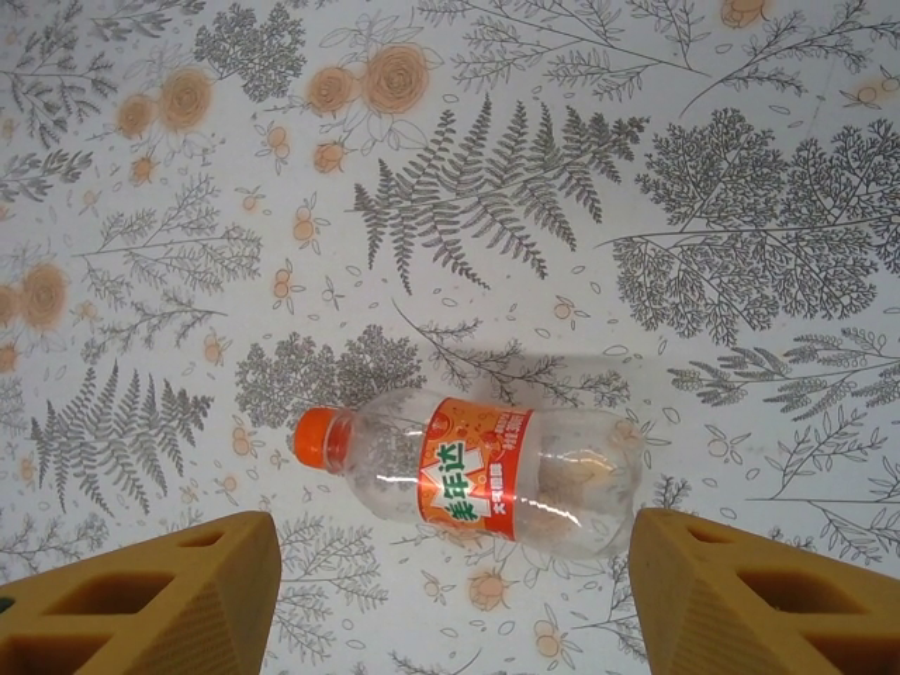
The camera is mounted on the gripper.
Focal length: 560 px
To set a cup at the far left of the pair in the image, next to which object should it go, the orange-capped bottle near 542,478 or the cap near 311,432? The cap
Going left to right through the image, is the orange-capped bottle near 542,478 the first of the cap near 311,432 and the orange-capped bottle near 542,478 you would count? No
